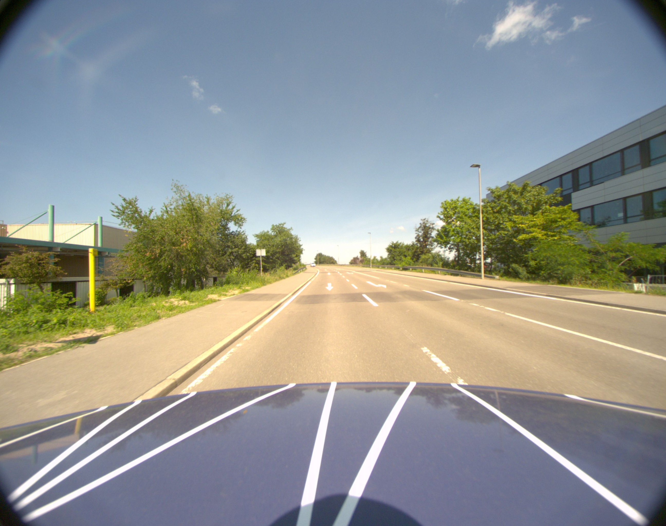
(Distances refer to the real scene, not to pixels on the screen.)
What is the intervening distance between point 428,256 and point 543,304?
25552 mm

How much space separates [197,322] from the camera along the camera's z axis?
654cm

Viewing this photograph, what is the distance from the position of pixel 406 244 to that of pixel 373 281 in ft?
93.3

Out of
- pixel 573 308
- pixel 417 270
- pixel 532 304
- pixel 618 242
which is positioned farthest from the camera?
pixel 417 270

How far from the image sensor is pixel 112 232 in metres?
30.6

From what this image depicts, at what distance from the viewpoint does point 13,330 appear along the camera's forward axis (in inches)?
204

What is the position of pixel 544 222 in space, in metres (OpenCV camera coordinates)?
(12.70, -2.64, 14.15)

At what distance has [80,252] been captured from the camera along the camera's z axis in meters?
26.3

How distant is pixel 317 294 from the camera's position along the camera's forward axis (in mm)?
13139

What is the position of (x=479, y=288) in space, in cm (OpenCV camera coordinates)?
(811, 129, 1312)

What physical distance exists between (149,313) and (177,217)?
8897 millimetres

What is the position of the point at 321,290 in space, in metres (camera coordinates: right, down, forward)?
(-0.79, 1.58, 14.62)

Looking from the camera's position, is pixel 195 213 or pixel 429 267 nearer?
pixel 195 213

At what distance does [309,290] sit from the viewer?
15.2 m

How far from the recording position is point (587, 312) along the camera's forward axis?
6973 mm

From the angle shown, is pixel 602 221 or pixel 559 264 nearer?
pixel 559 264

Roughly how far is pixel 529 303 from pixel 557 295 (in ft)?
7.34

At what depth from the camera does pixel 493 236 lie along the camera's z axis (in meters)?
17.4

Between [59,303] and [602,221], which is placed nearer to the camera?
[59,303]

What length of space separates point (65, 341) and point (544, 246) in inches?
740

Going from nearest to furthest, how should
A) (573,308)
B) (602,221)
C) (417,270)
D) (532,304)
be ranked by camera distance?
(573,308)
(532,304)
(417,270)
(602,221)

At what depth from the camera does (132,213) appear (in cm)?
1180

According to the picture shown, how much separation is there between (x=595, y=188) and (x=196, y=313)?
3496 centimetres
